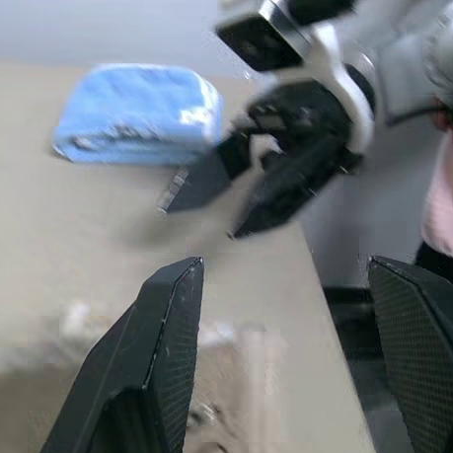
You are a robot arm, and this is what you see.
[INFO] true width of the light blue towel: 14.8 cm
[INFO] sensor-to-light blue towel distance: 36.2 cm
